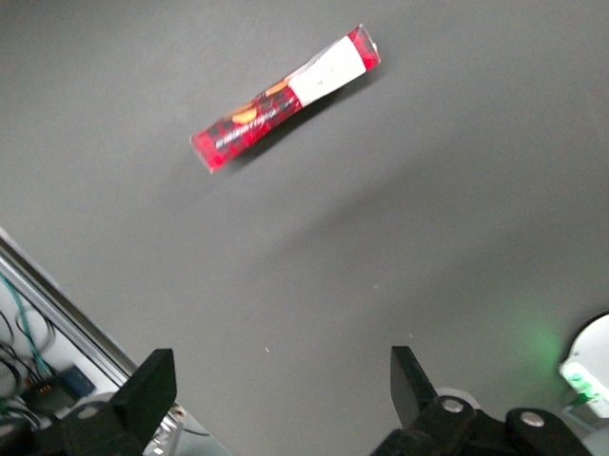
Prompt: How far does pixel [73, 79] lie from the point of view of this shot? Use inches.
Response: About 17.7 inches

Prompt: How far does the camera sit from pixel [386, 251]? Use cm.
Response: About 55.2 centimetres

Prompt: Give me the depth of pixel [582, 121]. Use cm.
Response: About 50.4 centimetres

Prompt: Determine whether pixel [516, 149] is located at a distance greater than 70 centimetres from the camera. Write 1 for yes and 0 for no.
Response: 0

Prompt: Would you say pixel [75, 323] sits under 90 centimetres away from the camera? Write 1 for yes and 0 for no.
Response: 1

